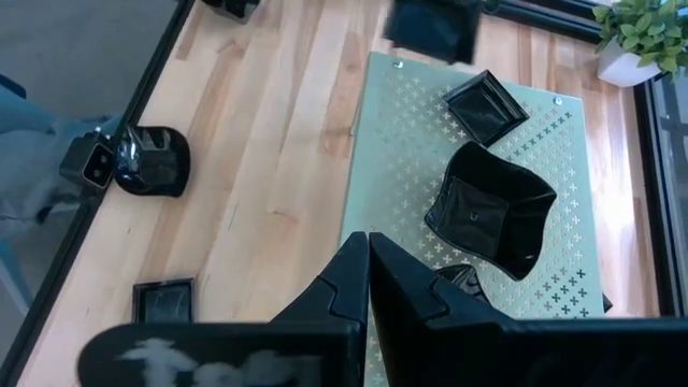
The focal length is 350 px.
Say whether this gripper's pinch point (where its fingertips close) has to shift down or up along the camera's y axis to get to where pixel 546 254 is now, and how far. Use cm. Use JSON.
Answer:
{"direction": "down", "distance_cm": 3.4}

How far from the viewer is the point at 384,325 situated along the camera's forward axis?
87 mm

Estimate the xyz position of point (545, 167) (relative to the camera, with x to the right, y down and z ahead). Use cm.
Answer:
(19.2, -2.5, 33.0)

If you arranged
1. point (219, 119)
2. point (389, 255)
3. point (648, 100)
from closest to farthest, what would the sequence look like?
point (389, 255), point (219, 119), point (648, 100)

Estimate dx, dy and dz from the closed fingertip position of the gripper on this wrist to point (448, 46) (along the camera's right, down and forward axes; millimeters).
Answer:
(67, -125, 146)

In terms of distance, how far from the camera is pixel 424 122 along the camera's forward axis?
0.327 meters

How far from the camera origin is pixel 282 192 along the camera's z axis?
1.449ft

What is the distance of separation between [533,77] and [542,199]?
37.3 centimetres

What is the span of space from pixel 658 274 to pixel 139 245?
0.670 metres

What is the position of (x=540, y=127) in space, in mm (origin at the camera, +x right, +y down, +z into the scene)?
(195, -65, 345)

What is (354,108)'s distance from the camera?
0.496 metres

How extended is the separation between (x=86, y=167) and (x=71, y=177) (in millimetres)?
19

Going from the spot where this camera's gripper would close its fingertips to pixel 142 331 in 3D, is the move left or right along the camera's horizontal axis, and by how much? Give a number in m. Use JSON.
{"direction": "left", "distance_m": 0.030}

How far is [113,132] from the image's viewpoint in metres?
0.423

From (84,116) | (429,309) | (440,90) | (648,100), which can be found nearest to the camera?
(429,309)

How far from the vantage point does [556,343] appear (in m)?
0.036

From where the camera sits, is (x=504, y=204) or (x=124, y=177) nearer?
(x=504, y=204)

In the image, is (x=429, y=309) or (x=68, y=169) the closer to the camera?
(x=429, y=309)

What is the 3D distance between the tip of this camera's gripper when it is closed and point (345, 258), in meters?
0.026

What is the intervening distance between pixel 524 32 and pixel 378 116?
0.436 meters

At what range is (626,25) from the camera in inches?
19.35

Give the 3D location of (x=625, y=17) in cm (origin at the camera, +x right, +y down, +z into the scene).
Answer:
(40.9, -25.4, 50.3)

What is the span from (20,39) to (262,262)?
1.546 meters

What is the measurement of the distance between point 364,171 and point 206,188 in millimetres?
226

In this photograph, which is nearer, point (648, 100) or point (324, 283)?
point (324, 283)

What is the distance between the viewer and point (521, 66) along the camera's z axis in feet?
1.857

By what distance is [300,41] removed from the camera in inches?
20.51
